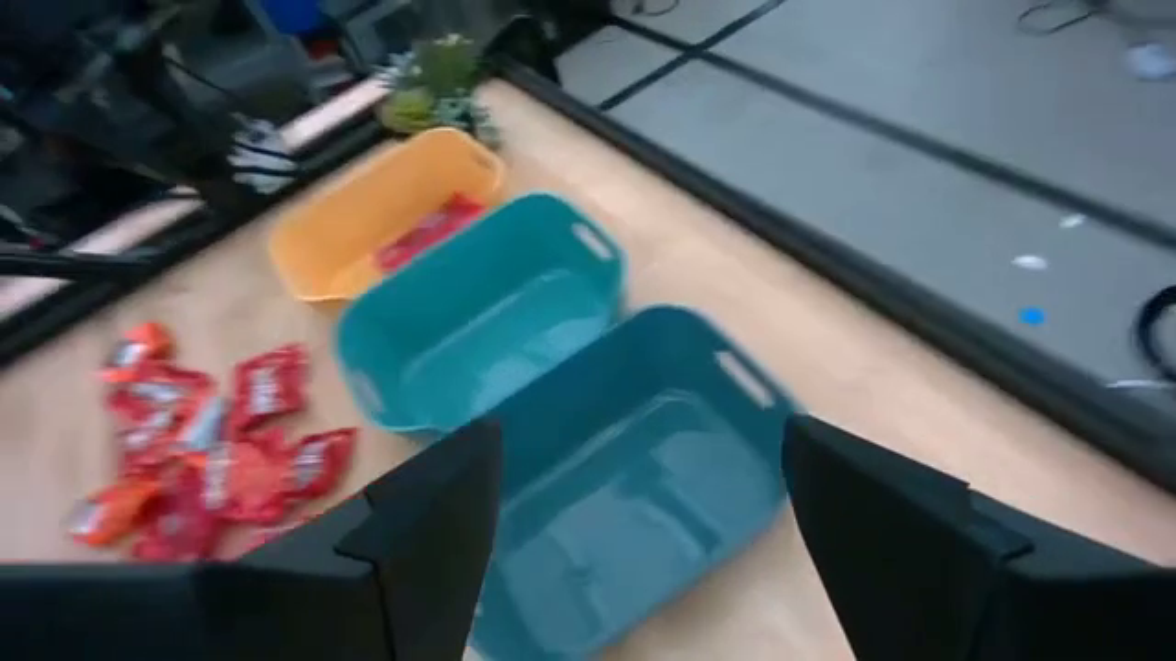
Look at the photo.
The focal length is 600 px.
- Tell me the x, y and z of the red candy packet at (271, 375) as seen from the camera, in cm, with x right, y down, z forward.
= (-28.3, 3.6, 52.2)
